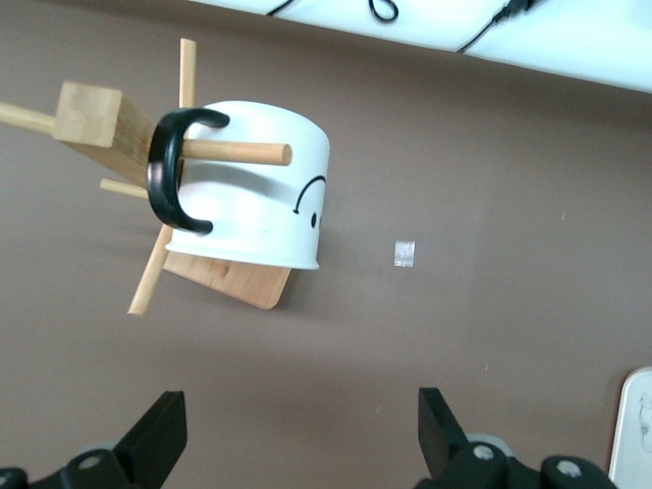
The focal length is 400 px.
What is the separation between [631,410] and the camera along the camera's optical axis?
48.8 centimetres

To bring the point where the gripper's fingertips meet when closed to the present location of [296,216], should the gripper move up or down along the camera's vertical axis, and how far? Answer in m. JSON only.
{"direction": "up", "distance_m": 0.080}

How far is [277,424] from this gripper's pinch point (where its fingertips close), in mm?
351

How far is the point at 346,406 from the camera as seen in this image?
48.1 cm

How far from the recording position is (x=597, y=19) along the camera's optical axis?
0.548 m

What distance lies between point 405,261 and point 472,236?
92mm

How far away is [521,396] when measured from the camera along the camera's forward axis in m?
0.488

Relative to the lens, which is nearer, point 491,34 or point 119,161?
point 119,161

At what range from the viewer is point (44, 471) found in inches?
18.28

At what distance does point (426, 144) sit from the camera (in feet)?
1.693

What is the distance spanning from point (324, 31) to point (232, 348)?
0.434 m

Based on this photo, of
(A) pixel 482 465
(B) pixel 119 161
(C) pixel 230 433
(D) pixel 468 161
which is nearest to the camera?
(A) pixel 482 465

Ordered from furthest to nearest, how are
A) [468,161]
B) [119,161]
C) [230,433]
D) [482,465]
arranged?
[468,161] → [230,433] → [119,161] → [482,465]

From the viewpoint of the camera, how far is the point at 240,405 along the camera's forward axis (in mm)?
478

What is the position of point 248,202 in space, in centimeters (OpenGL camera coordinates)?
(-4.3, 2.5, -21.0)

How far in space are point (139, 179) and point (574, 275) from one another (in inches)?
20.22

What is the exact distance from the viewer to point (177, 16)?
525 mm

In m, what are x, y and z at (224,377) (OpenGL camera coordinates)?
(-0.128, -0.157, -0.481)

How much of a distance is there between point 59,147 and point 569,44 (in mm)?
700

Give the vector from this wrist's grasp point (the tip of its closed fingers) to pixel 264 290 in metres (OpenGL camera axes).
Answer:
(-0.069, 0.011, -0.319)

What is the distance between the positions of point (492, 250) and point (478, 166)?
0.363ft

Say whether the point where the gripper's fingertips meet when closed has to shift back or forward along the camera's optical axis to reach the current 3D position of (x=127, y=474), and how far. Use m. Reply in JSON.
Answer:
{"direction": "back", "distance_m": 0.055}

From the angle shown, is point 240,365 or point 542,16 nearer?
point 240,365

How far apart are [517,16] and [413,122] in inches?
8.65

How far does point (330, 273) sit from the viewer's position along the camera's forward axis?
497 mm

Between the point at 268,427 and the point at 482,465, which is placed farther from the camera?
the point at 268,427

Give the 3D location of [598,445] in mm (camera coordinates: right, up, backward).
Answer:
(333, -244, -485)
